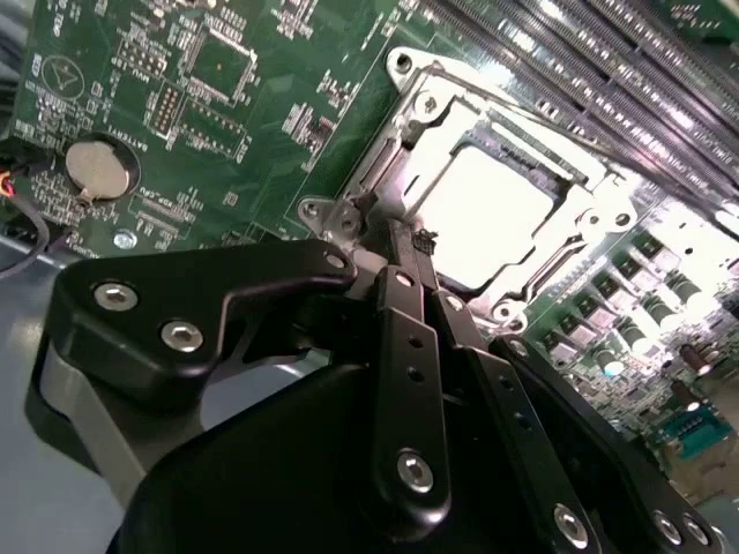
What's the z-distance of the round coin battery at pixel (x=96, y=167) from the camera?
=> 5.7 inches.
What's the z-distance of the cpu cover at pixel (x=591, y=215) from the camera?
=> 6.1 inches.
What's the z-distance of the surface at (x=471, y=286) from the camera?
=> 6.6 inches.
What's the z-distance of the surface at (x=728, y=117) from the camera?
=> 5.5 inches.
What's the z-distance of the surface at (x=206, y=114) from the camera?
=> 5.6 inches.
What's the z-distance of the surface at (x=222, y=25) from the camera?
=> 5.1 inches.
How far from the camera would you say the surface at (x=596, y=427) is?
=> 3.9 inches.
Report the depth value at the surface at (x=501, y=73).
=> 5.3 inches.
